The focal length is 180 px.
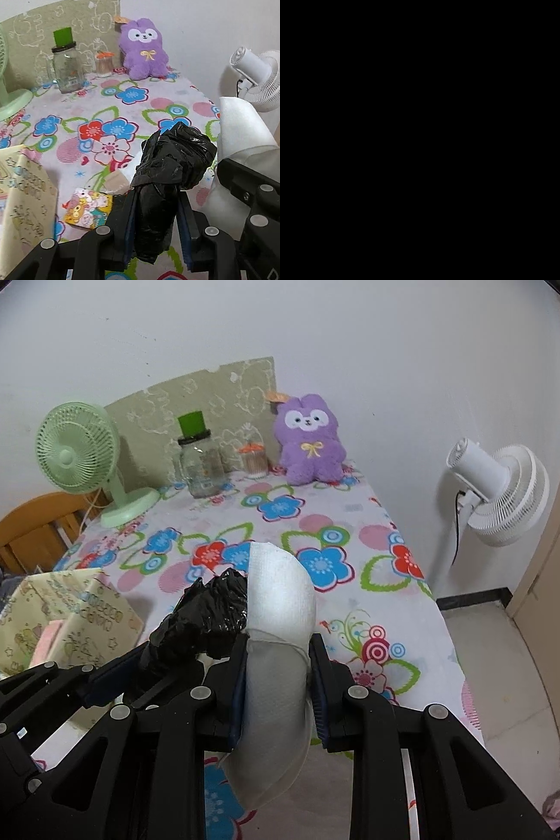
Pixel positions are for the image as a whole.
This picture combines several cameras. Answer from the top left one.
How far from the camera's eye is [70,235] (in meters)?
0.200

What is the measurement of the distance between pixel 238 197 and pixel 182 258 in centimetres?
13.4

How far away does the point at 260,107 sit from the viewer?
60.4 centimetres

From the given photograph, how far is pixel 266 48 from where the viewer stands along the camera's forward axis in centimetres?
70.2

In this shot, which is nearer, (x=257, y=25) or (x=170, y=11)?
(x=170, y=11)

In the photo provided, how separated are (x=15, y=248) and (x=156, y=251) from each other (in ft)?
0.400

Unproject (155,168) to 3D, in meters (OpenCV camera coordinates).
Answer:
(0.010, 0.018, 0.116)

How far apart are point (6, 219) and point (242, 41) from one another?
950mm

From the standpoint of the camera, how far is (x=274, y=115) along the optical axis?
101.5cm

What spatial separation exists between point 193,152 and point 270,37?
0.983 m

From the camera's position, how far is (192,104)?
1.360 feet

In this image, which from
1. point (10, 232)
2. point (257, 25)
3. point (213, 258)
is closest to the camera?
point (213, 258)

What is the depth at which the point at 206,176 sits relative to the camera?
0.847ft

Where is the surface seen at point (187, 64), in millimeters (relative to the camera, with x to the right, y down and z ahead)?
(193, -313, 697)

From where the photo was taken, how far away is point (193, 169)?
122mm

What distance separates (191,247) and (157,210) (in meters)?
0.036

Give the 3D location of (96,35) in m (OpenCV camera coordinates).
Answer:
(-0.154, -0.358, 0.545)

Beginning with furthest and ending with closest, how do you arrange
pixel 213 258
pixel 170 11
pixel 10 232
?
1. pixel 170 11
2. pixel 10 232
3. pixel 213 258

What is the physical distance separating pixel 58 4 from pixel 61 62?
0.773ft

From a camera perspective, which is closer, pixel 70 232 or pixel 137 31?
pixel 70 232

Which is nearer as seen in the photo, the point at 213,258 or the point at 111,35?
the point at 213,258

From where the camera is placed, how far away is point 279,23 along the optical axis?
605 mm

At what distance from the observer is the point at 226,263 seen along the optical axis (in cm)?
5.0
